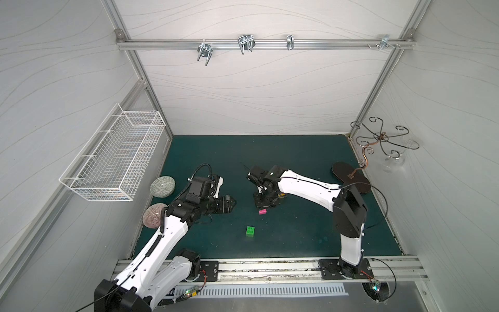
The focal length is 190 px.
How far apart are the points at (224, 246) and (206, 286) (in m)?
0.150
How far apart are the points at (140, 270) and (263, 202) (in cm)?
43.5
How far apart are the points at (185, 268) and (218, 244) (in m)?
0.221
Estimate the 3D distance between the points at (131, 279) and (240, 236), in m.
0.497
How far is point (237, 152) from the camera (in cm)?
115.9
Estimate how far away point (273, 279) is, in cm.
74.1
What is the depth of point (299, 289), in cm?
71.7
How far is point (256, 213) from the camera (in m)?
0.910
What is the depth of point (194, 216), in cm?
55.5
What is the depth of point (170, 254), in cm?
49.6
